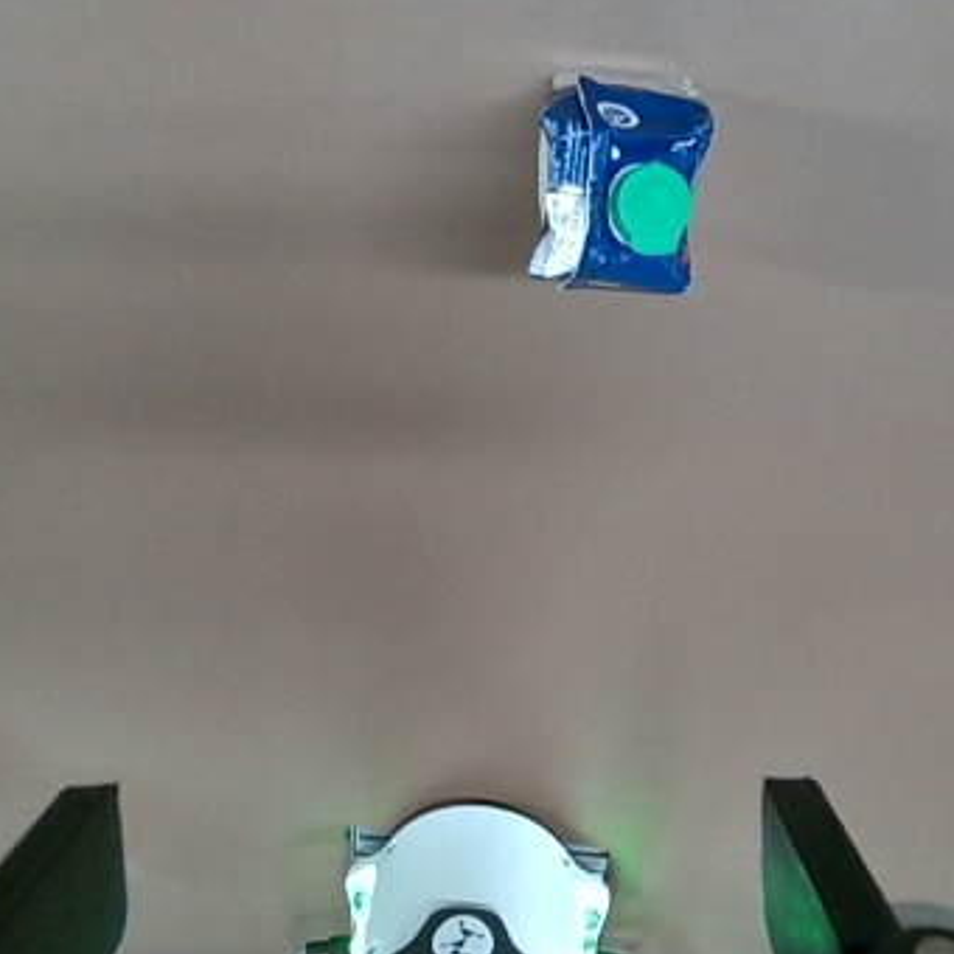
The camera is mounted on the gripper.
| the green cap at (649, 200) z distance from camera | 42 cm |
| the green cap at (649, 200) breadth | 3 cm |
